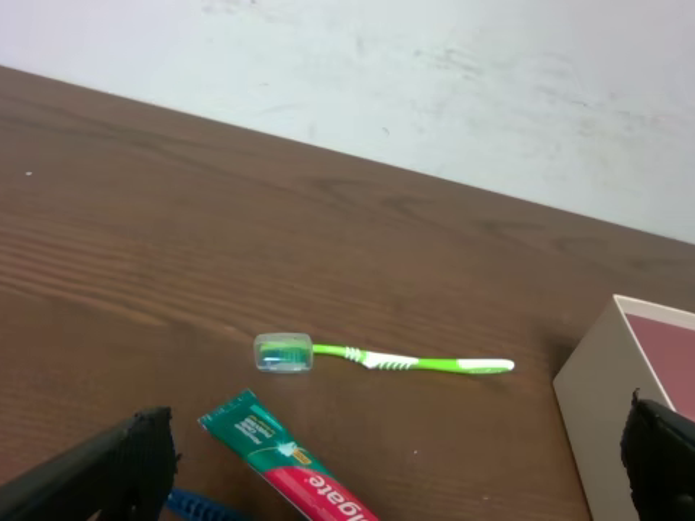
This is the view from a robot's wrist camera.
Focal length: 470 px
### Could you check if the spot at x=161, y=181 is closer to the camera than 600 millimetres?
Yes

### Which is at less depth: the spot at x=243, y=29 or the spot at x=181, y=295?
The spot at x=181, y=295

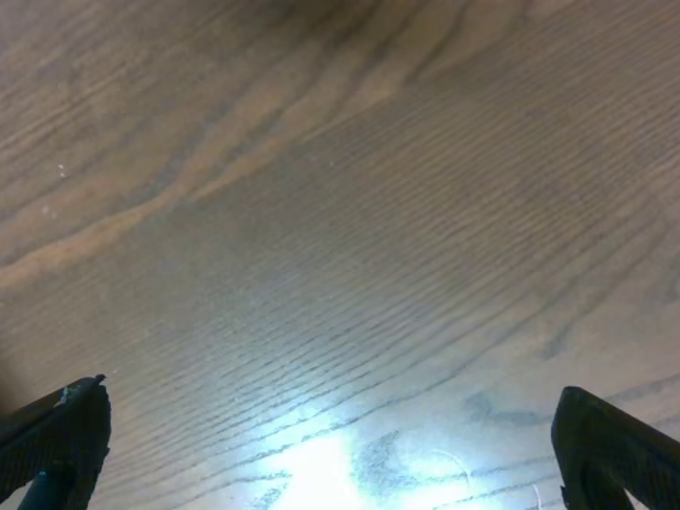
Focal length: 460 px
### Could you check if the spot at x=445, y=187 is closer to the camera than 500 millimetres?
Yes

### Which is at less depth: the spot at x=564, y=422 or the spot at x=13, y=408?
The spot at x=564, y=422

